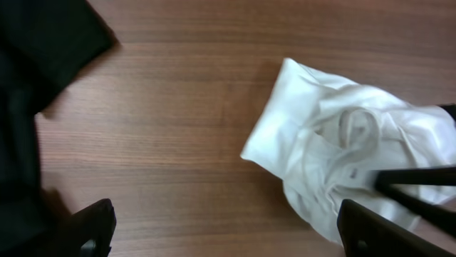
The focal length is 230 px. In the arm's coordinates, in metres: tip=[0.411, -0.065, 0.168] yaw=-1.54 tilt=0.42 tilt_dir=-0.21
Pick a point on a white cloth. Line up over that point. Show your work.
White cloth: pixel (338, 130)
Going straight down, the gripper lands at: (211, 151)
Gap right in the image ≈ 0.113 m
Gap up in the image ≈ 0.028 m
Image right, in the arm's axes = (cos(yaw), sin(yaw)) = (cos(-1.54), sin(-1.54)) = (0.031, -1.000)
Image up, in the arm's axes = (-sin(yaw), cos(yaw)) = (1.000, 0.031)
Move = gap right × image right + gap up × image up = 0.113 × (0.031, -1.000) + 0.028 × (1.000, 0.031) = (0.032, -0.112) m
Goal = tip + move = (0.411, -0.065) + (0.032, -0.112) = (0.443, -0.177) m
Distance to move = √(0.032² + (-0.112)²) = 0.116 m
Lined up before moving (within 0.02 m)? 0.116 ≥ 0.02, so no
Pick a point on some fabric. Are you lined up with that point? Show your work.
Fabric: pixel (54, 35)
Going straight down, the gripper lands at: (211, 151)
Gap right in the image ≈ -0.163 m
Gap up in the image ≈ 0.123 m
Image right, in the arm's axes = (cos(yaw), sin(yaw)) = (cos(-1.54), sin(-1.54)) = (0.031, -1.000)
Image up, in the arm's axes = (-sin(yaw), cos(yaw)) = (1.000, 0.031)
Move = gap right × image right + gap up × image up = -0.163 × (0.031, -1.000) + 0.123 × (1.000, 0.031) = (0.118, 0.167) m
Goal = tip + move = (0.411, -0.065) + (0.118, 0.167) = (0.529, 0.102) m
Distance to move = √(0.118² + 0.167²) = 0.204 m
Lined up (within 0.02 m)? 0.204 ≥ 0.02, so no
